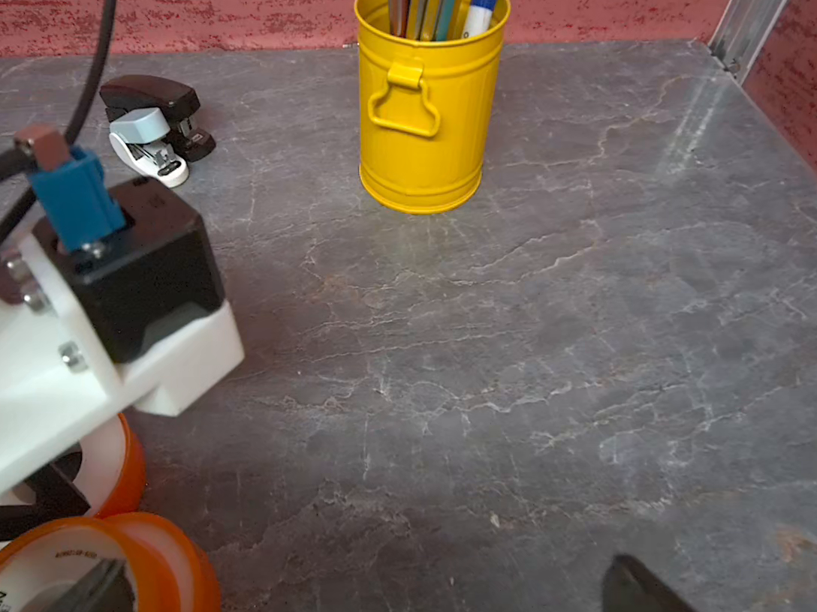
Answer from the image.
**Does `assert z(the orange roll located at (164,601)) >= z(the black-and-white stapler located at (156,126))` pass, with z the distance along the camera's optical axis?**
no

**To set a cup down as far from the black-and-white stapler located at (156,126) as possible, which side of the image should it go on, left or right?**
right

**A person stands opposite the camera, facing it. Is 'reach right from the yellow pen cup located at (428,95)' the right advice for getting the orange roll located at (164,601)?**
yes

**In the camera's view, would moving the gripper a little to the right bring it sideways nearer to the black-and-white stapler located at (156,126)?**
no

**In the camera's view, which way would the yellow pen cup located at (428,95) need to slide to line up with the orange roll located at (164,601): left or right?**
left

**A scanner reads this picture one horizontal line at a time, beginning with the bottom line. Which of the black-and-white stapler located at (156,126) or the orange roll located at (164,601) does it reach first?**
the orange roll

